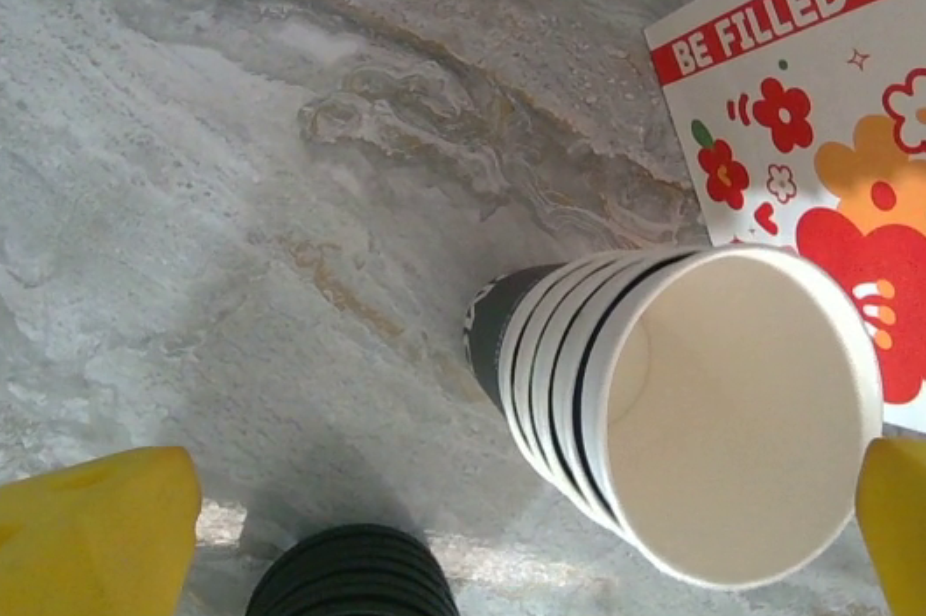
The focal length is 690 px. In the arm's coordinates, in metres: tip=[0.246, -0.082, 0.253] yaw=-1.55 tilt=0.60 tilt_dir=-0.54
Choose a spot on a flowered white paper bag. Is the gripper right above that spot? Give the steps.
Flowered white paper bag: pixel (891, 118)
Going straight down, the gripper lands at: (348, 326)
Offset right in the picture ≈ 0.180 m
Offset up in the picture ≈ 0.081 m
Picture right, in the arm's axes = (cos(yaw), sin(yaw)) = (cos(-1.55), sin(-1.55)) = (0.021, -1.000)
Picture up, in the arm's axes = (-sin(yaw), cos(yaw)) = (1.000, 0.021)
Move = offset right × picture right + offset up × picture up = 0.180 × (0.021, -1.000) + 0.081 × (1.000, 0.021) = (0.085, -0.178) m
New position = tip + move = (0.246, -0.082) + (0.085, -0.178) = (0.331, -0.260) m
Length of the move = √(0.085² + (-0.178)²) = 0.197 m
Lined up (within 0.02 m)? 0.197 ≥ 0.02, so no
